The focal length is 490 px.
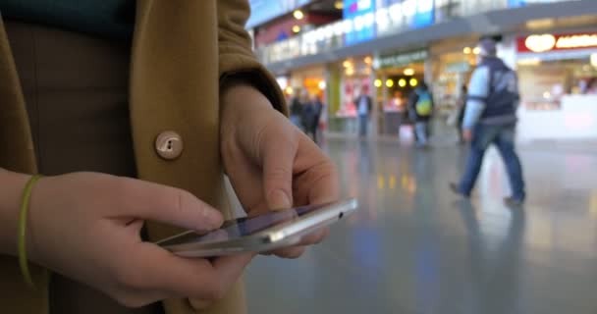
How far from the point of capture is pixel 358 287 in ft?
8.96

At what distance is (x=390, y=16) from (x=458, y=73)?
15.0 feet

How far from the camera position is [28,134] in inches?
26.4

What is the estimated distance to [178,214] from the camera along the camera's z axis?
0.55 m

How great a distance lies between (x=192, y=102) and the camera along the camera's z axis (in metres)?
0.83

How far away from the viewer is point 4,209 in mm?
550

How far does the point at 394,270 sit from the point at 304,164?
238 centimetres

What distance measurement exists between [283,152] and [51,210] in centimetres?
31

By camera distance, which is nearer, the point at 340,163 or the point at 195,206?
the point at 195,206

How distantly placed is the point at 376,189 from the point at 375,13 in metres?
16.5

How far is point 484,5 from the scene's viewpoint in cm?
1387

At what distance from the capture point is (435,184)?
6309 mm

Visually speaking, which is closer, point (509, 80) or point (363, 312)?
point (363, 312)

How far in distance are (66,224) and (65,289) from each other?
287 mm

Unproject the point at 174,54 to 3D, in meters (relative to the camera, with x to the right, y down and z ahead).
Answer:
(-0.21, -0.17, 0.83)

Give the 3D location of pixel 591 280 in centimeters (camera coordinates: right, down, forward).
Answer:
(167, 70, 278)

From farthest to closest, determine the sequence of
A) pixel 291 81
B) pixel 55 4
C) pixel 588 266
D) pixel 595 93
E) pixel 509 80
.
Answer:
pixel 291 81 → pixel 595 93 → pixel 509 80 → pixel 588 266 → pixel 55 4

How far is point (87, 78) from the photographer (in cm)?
80

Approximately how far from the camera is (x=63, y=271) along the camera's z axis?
572 mm

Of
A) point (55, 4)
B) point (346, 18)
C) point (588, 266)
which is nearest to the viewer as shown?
point (55, 4)

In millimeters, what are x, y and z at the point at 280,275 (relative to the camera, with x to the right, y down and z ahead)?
(-112, 732, 3012)

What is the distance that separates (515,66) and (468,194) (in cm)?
1044

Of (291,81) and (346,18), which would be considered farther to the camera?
(291,81)
